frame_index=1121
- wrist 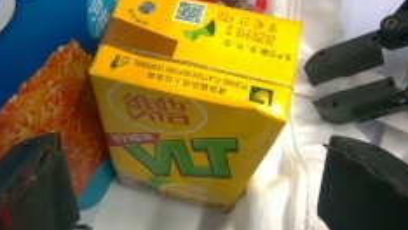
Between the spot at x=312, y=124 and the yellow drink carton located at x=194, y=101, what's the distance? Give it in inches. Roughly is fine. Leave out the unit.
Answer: 5
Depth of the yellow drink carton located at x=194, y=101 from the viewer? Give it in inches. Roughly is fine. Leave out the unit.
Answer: 5
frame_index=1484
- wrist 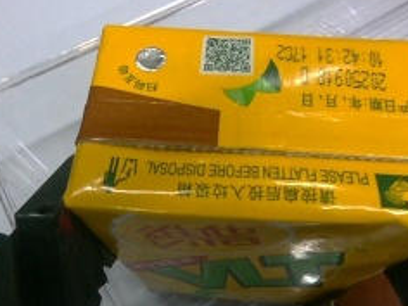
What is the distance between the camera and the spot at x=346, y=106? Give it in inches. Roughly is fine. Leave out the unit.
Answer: 3
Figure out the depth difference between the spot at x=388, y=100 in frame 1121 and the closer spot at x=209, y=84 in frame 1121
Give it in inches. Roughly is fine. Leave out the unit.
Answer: 3
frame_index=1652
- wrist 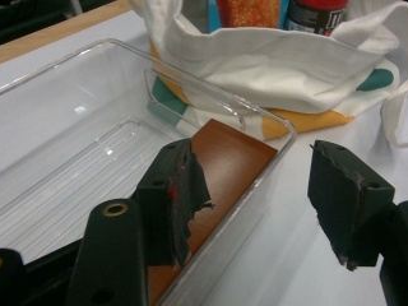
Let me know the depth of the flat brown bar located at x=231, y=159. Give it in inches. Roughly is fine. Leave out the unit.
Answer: 6
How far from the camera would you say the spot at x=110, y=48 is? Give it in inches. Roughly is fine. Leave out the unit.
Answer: 8
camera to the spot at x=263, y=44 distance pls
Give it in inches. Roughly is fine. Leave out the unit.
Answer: 7
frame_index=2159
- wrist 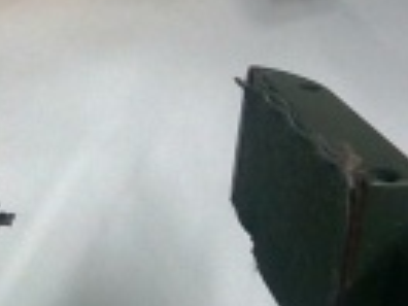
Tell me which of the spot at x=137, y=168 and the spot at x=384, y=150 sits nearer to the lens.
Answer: spot at x=384, y=150
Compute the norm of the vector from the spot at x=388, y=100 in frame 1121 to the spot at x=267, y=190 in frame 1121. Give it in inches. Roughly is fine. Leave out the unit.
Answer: 3
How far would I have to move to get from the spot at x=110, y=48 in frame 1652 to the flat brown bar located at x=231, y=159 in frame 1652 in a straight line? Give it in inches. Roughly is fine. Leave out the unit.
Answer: 5
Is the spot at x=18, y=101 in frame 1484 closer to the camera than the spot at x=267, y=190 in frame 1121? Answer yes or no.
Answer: no
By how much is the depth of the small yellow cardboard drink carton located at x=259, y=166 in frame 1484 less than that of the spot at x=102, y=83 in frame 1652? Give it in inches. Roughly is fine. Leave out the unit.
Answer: 7
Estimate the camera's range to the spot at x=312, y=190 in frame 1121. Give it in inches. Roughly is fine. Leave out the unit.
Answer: 6
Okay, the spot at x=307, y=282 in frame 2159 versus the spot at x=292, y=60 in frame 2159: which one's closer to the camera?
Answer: spot at x=307, y=282 in frame 2159
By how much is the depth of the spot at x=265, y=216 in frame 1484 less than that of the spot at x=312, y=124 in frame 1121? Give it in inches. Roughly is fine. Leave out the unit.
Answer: 6
